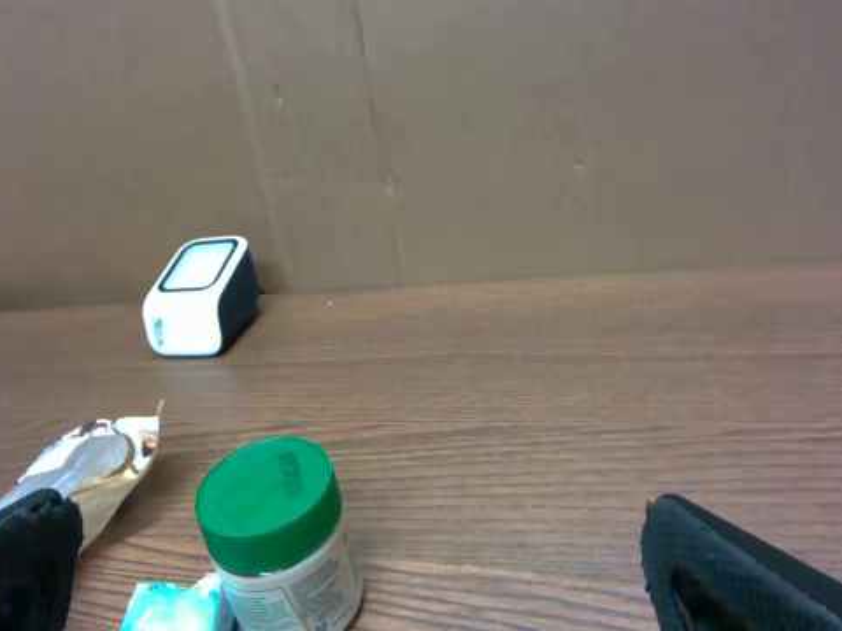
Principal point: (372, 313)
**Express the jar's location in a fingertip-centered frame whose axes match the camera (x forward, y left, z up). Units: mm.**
[162, 46, -48]

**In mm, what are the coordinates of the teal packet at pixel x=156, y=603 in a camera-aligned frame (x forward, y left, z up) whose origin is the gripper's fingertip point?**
[182, 105, -108]

